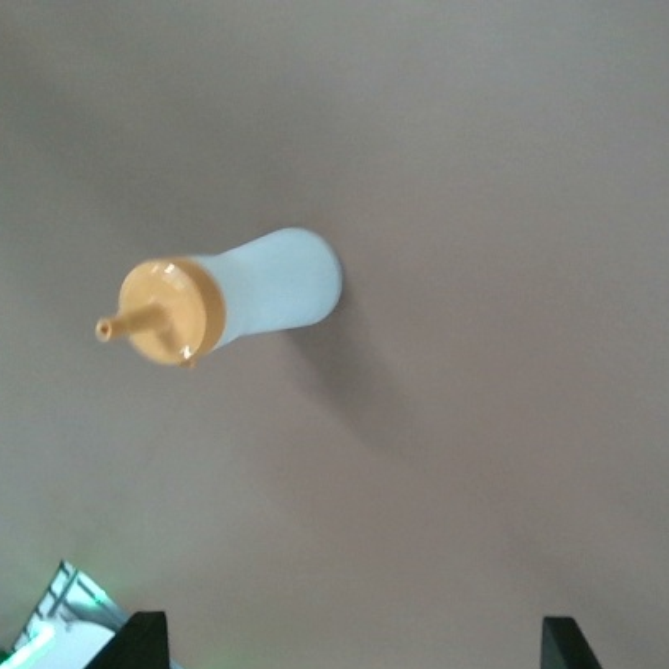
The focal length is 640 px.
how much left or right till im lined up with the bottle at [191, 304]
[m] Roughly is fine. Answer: Should be 0.09 m to the left.
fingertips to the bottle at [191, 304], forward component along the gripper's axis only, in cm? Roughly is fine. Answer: Still 17 cm.
